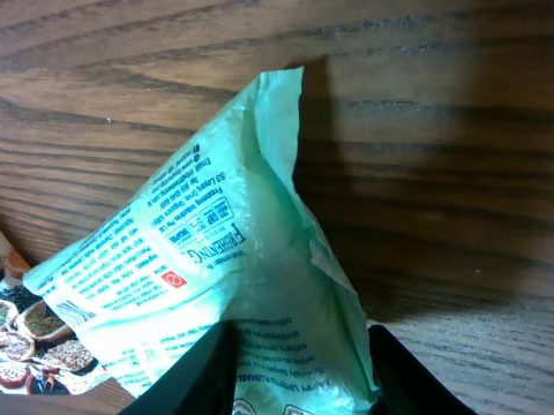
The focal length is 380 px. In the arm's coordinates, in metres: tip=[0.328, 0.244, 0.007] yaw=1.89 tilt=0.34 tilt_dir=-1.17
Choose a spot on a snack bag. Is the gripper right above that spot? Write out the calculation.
Snack bag: at (208, 254)
Where the gripper would land: (303, 343)
Gap right in the picture ≈ -0.023 m
Gap up in the picture ≈ 0.024 m
Picture right, in the arm's axes = (cos(yaw), sin(yaw)) = (cos(1.89), sin(1.89)) = (-0.314, 0.949)
Picture up, in the arm's axes = (-sin(yaw), cos(yaw)) = (-0.949, -0.314)
Move = gap right * picture right + gap up * picture up = -0.023 * (-0.314, 0.949) + 0.024 * (-0.949, -0.314) = (-0.016, -0.029) m
Target = tip + move = (0.328, 0.244) + (-0.016, -0.029) = (0.312, 0.215) m
Distance to move = sqrt((-0.016)^2 + (-0.029)^2) = 0.033 m
Lined up (within 0.02 m)? 0.033 >= 0.02, so no
